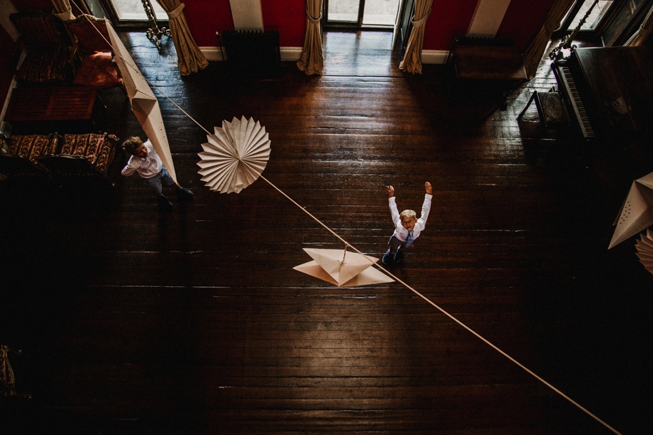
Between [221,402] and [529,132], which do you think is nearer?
[221,402]

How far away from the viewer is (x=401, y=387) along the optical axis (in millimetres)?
4164

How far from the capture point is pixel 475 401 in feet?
13.5

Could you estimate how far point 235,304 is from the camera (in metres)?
4.52

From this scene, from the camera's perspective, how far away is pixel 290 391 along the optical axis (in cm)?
411

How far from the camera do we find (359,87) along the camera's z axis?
621 centimetres

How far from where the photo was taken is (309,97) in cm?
607

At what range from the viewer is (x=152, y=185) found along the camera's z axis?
459cm

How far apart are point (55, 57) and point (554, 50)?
27.4 feet

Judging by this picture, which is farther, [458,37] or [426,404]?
[458,37]

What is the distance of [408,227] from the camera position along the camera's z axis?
3.79 metres

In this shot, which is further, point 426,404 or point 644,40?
point 644,40

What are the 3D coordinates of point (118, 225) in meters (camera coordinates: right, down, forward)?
(-2.87, 0.12, 4.94)

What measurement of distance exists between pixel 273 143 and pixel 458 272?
3309 millimetres

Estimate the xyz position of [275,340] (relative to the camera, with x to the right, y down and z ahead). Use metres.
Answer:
(-0.62, 1.50, 4.34)

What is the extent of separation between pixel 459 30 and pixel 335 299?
15.9 feet

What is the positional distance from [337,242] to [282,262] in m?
0.79

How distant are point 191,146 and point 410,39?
3977 millimetres

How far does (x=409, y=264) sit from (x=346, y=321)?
114 centimetres

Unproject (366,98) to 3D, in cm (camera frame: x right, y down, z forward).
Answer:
(68, -203, 610)

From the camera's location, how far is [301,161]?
548 centimetres
